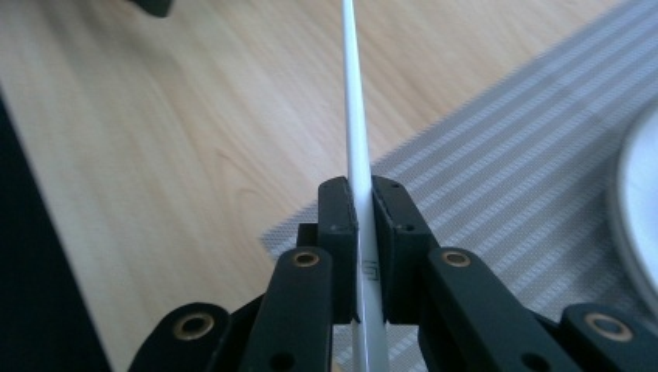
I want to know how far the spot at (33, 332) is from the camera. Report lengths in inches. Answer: 7.3
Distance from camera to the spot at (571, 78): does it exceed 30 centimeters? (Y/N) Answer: N
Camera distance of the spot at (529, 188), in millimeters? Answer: 198
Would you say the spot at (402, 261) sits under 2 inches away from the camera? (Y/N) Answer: N
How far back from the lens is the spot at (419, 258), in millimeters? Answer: 77
